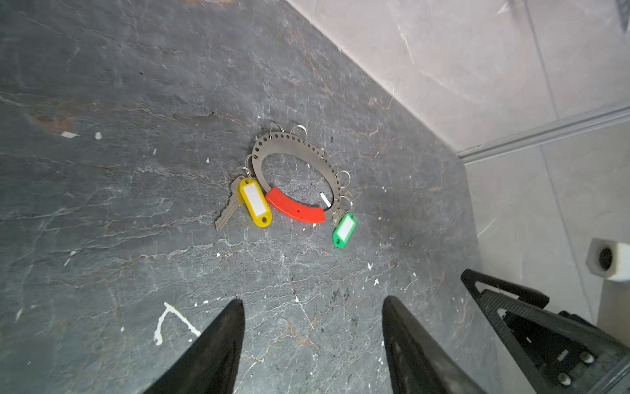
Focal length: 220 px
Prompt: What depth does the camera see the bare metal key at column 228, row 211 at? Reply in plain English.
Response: The depth is 20.2 cm.

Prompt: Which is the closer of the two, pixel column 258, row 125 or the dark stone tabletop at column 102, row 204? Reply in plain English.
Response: The dark stone tabletop at column 102, row 204, by the look of it.

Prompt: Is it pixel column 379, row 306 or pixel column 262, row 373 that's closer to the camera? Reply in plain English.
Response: Pixel column 262, row 373 is the nearer one.

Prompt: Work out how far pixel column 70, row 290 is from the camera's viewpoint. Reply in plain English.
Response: Close to 13.4 cm.

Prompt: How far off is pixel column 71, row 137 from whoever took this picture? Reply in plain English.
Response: Pixel column 71, row 137 sits about 14.8 cm away.

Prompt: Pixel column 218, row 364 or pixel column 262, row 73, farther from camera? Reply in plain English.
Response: Pixel column 262, row 73 is further away.

